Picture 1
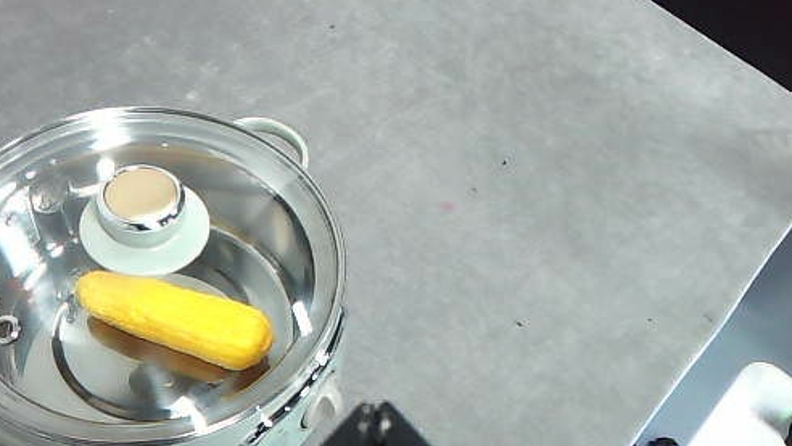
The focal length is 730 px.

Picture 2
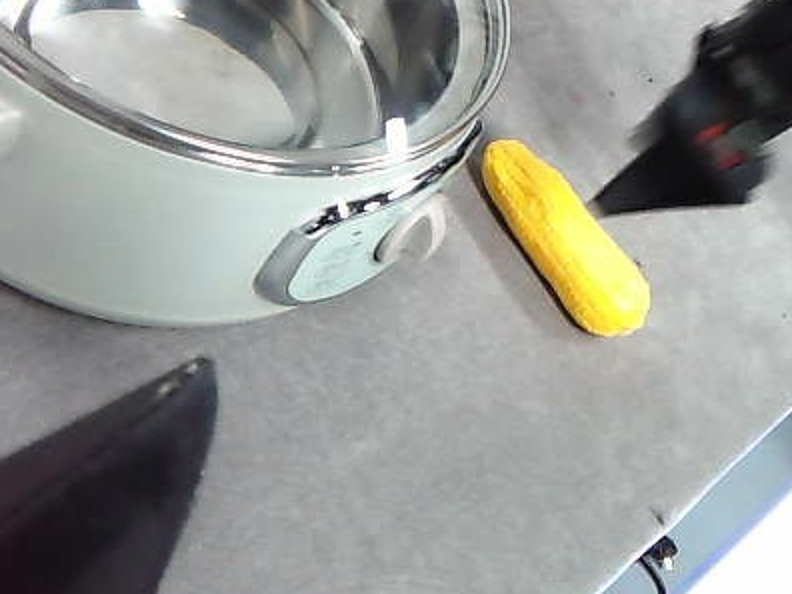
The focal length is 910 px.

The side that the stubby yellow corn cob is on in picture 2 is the right.
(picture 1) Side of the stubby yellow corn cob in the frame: left.
